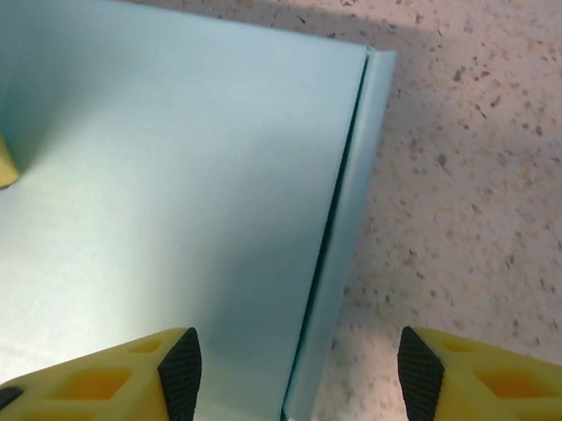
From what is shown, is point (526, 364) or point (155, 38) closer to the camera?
point (526, 364)

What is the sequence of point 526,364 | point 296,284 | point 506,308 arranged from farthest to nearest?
point 506,308 > point 296,284 > point 526,364

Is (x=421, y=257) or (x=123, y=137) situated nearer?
(x=123, y=137)

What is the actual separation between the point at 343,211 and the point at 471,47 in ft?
0.28

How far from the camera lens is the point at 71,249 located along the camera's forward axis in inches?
3.93

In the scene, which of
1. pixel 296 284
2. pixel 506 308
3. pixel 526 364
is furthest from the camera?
pixel 506 308

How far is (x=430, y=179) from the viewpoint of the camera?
0.444ft

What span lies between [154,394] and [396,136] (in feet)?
0.36

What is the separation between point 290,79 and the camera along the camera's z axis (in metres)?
0.10

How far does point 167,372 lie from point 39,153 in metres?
0.07

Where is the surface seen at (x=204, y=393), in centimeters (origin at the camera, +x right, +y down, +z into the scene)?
(-1.8, 4.4, 9.4)

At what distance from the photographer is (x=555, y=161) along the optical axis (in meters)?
0.13

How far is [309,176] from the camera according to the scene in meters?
0.10

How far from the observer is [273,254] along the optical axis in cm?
9.4

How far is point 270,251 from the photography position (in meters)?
0.09

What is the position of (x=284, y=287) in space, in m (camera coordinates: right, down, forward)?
(0.001, 0.018, 0.093)

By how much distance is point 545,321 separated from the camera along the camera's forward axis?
12.9 cm

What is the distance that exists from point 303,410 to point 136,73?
97 mm

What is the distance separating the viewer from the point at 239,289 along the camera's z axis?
9.4 cm

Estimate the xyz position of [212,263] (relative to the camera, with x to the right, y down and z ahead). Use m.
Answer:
(-0.017, 0.013, 0.096)

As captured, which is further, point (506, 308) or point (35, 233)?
point (506, 308)

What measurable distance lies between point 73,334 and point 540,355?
0.15 meters
